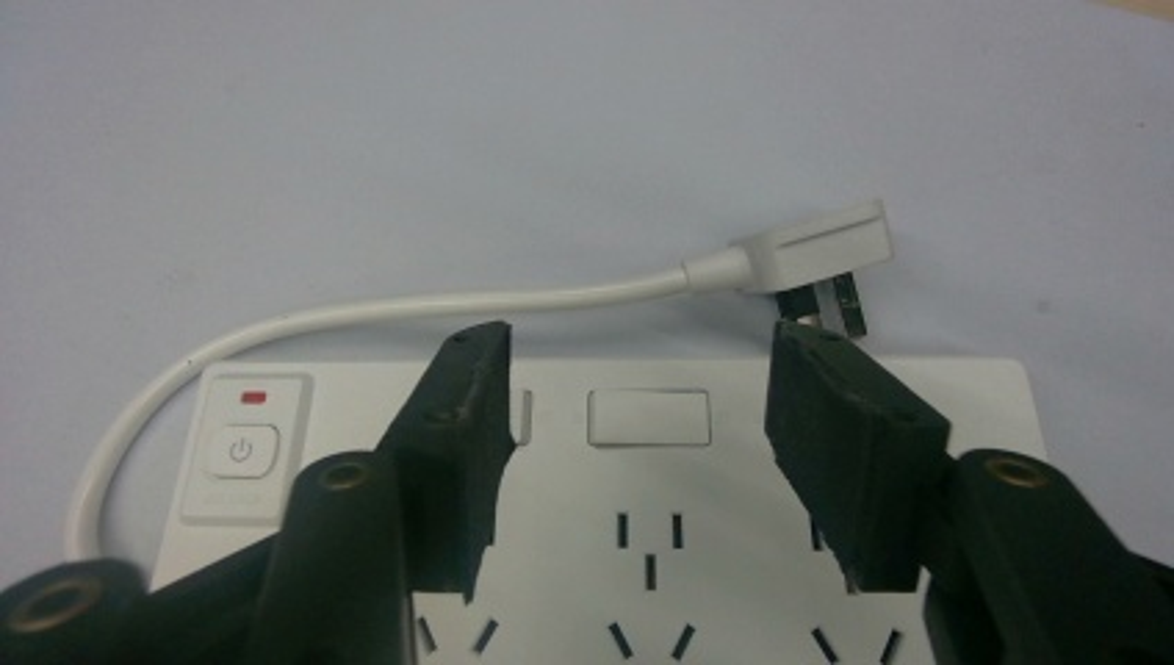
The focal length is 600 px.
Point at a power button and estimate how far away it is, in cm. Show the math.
Pixel: (242, 450)
Edge pixels: (242, 428), (242, 477)
Size in the image = 477 − 428 = 49 px
True size ≈ 1.2 cm
Distance from the camera = focal length × true size / size in the image = 600 × 1.2 / 49 = 14.7 cm
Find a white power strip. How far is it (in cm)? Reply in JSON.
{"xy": [657, 561], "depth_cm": 13.5}
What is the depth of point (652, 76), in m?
0.212
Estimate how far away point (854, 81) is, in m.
0.204
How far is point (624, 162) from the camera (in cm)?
20.0
